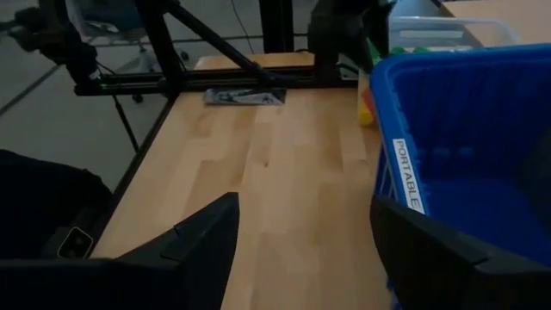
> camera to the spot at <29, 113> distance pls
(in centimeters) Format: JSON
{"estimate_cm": 177.6}
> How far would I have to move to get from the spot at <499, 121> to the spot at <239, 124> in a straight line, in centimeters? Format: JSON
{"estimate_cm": 43.0}
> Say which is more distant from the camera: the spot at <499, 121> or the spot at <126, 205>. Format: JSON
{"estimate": "spot at <126, 205>"}
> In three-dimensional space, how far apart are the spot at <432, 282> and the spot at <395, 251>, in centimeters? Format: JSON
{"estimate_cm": 1.7}
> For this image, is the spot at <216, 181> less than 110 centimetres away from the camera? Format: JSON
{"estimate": true}
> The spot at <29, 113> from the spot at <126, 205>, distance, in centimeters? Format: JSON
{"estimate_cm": 190.6}
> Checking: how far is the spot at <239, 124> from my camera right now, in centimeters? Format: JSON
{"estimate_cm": 58.6}
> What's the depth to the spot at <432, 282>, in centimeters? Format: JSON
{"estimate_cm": 6.8}
